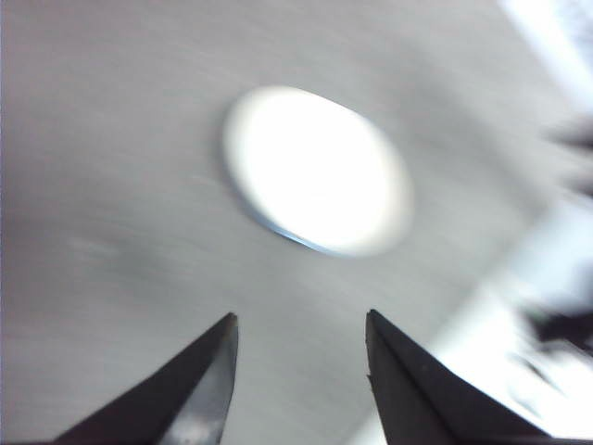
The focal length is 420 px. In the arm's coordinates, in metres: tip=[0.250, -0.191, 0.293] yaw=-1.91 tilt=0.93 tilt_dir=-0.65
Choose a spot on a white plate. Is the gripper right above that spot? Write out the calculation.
White plate: at (317, 170)
Going straight down, the gripper lands at: (180, 411)
Gap right in the image: about 0.120 m
Gap up in the image: about 0.262 m
Image right, in the arm's axes = (cos(yaw), sin(yaw)) = (cos(-1.91), sin(-1.91)) = (-0.333, -0.943)
Image up, in the arm's axes = (-sin(yaw), cos(yaw)) = (0.943, -0.333)
Move = gap right * image right + gap up * image up = 0.120 * (-0.333, -0.943) + 0.262 * (0.943, -0.333) = (0.207, -0.200) m
Goal = tip + move = (0.250, -0.191) + (0.207, -0.200) = (0.457, -0.391) m
Length of the move = sqrt(0.207^2 + (-0.200)^2) = 0.288 m
Lined up (within 0.02 m)? 0.288 >= 0.02, so no
